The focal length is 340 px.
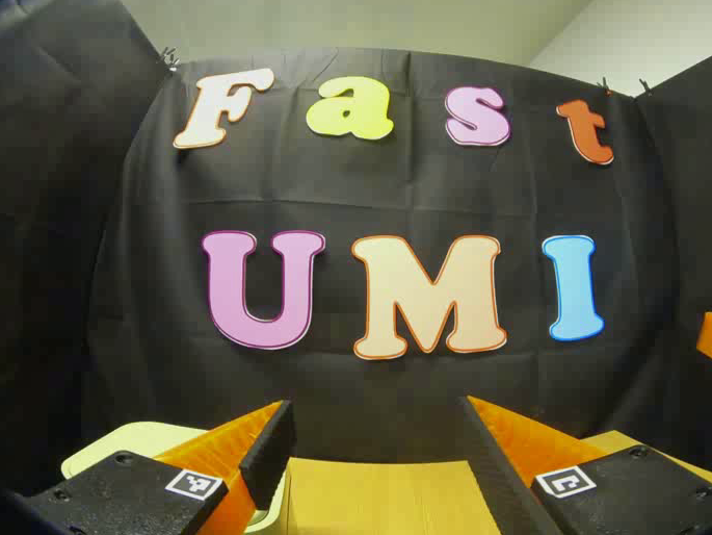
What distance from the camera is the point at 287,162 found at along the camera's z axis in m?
0.75

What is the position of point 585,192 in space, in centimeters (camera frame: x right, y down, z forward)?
(60.0, -21.9, 69.9)

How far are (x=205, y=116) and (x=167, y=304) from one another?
58.5 cm

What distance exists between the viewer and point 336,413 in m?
0.68

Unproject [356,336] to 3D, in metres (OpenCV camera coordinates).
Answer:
(-0.001, 0.166, 0.686)

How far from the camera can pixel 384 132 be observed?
75.9cm

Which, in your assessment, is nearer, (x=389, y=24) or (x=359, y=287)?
(x=359, y=287)

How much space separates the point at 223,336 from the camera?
704 millimetres

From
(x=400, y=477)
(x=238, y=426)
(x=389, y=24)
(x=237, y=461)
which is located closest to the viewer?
(x=237, y=461)

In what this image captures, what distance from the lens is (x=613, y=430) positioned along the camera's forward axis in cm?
56.1

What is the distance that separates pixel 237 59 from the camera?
821mm

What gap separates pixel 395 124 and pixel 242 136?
395 millimetres

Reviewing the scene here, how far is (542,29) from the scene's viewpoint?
4.257ft

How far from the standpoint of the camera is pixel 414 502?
49.2 centimetres

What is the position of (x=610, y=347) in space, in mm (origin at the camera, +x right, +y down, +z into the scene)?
(620, 234, 621)

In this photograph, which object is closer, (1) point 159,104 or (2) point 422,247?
(2) point 422,247

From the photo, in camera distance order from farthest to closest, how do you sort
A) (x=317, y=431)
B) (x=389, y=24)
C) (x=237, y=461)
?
(x=389, y=24)
(x=317, y=431)
(x=237, y=461)

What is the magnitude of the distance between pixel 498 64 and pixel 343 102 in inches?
20.72

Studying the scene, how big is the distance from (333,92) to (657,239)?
1006 mm

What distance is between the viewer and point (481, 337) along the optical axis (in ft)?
2.20

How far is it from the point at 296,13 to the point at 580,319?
2262 millimetres

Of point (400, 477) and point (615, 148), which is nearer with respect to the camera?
point (400, 477)

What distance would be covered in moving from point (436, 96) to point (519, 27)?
150.7 centimetres
